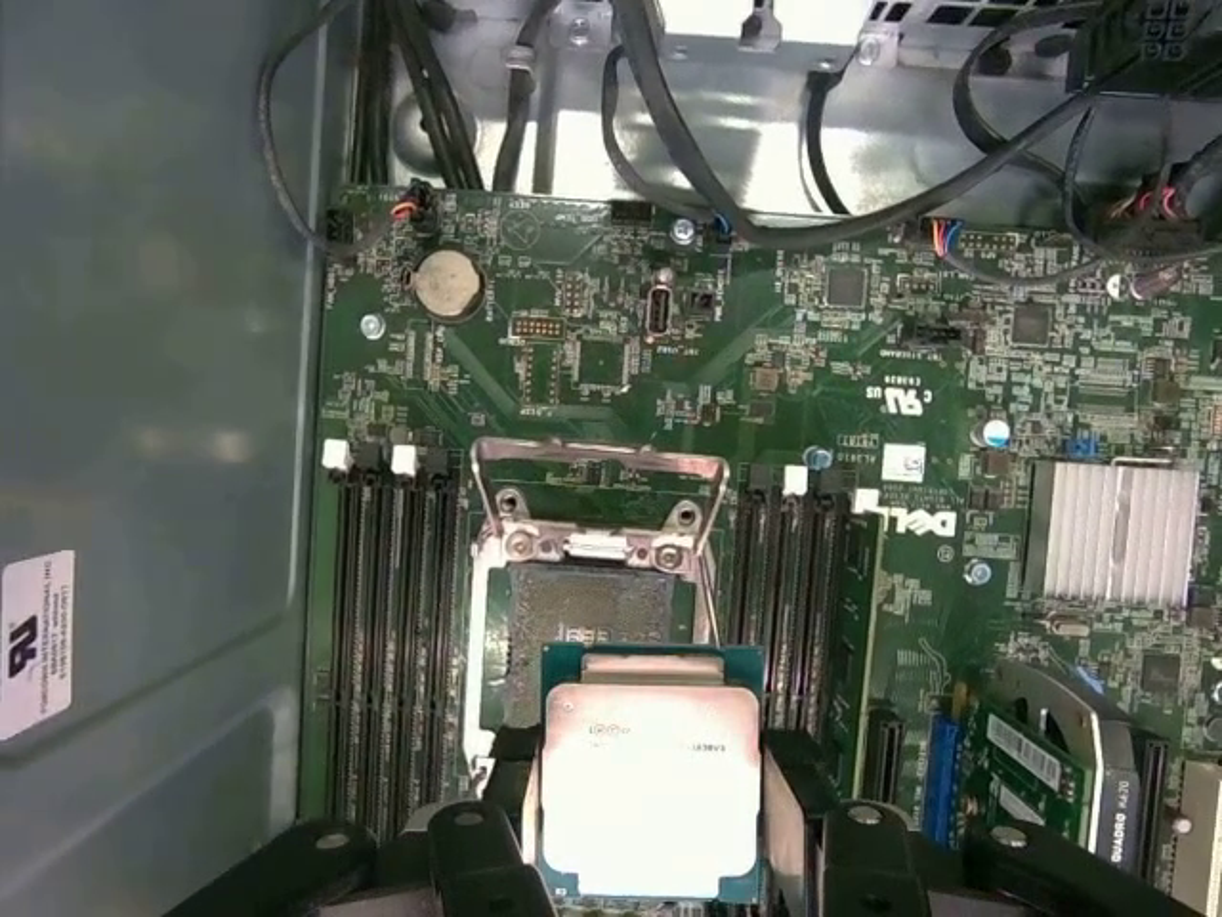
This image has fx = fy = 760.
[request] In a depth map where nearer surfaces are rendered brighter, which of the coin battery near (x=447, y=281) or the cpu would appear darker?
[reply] The coin battery
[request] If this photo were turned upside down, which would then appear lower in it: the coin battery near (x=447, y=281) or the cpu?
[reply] The coin battery
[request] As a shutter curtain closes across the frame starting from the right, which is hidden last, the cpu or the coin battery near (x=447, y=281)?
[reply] The coin battery
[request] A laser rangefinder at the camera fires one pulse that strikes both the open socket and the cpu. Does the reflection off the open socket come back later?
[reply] Yes
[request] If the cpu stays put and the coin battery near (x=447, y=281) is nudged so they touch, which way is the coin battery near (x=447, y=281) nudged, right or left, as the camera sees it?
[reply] Right
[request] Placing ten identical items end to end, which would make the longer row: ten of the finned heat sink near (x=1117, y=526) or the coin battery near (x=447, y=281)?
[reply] The finned heat sink
